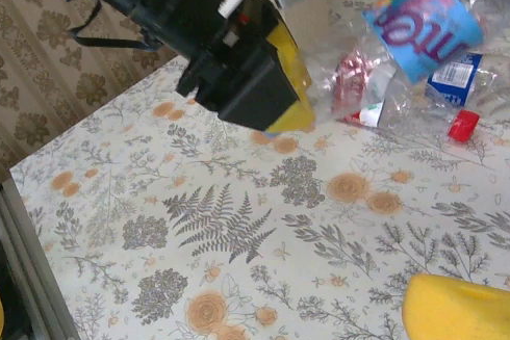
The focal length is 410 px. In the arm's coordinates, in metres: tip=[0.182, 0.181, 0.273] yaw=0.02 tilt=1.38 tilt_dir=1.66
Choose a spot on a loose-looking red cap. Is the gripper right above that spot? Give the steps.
Loose-looking red cap: at (463, 125)
Where the gripper would land: below the image
Gap right in the image: about 0.203 m
Gap up in the image: about 0.277 m
Image right, in the arm's axes = (cos(yaw), sin(yaw)) = (cos(0.02), sin(0.02)) = (1.000, 0.020)
Image up, in the arm's axes = (-sin(yaw), cos(yaw)) = (-0.020, 1.000)
Move = gap right * image right + gap up * image up = 0.203 * (1.000, 0.020) + 0.277 * (-0.020, 1.000) = (0.197, 0.281) m
New position = tip + move = (0.182, 0.181) + (0.197, 0.281) = (0.379, 0.462) m
Distance to move = sqrt(0.197^2 + 0.281^2) = 0.343 m
Lined up (within 0.02 m)? 0.343 >= 0.02, so no
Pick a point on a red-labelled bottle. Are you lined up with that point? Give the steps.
Red-labelled bottle: at (359, 92)
Where the gripper would land: below the image
Gap right in the image: about 0.126 m
Gap up in the image: about 0.351 m
Image right, in the arm's axes = (cos(yaw), sin(yaw)) = (cos(0.02), sin(0.02)) = (1.000, 0.020)
Image up, in the arm's axes = (-sin(yaw), cos(yaw)) = (-0.020, 1.000)
Move = gap right * image right + gap up * image up = 0.126 * (1.000, 0.020) + 0.351 * (-0.020, 1.000) = (0.119, 0.354) m
New position = tip + move = (0.182, 0.181) + (0.119, 0.354) = (0.301, 0.535) m
Distance to move = sqrt(0.119^2 + 0.354^2) = 0.373 m
Lined up (within 0.02 m)? 0.373 >= 0.02, so no
